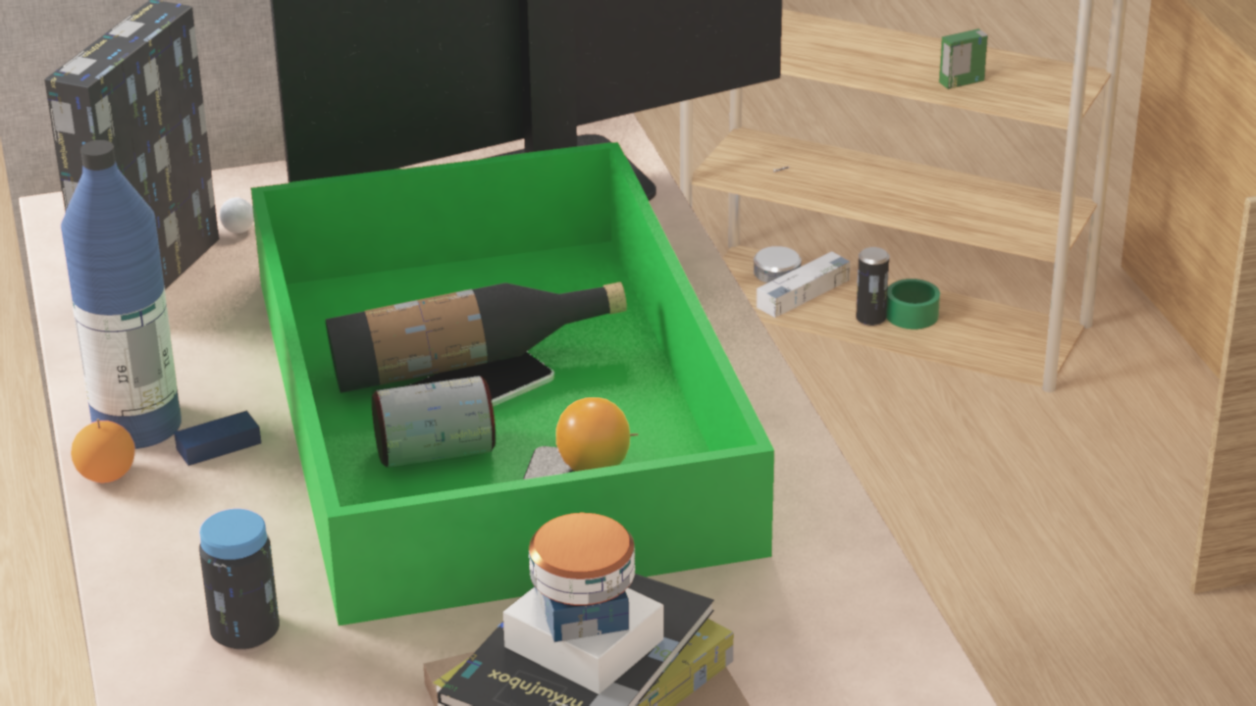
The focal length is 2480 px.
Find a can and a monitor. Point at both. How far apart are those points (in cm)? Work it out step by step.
Can: at (433, 422), depth: about 235.1 cm
Monitor: at (497, 73), depth: about 274.3 cm
Difference in the image plane: about 37.8 cm
Depth difference = 274.3 - 235.1 = 39.2 cm
Straight-line distance = sqrt(difference in the image plane^2 + depth difference^2) = sqrt(37.8^2 + 39.2^2) = 54.5 cm
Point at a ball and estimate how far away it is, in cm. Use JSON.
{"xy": [236, 215], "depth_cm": 274.9}
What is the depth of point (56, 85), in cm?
246.7
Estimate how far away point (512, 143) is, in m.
2.946
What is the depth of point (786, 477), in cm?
237.4
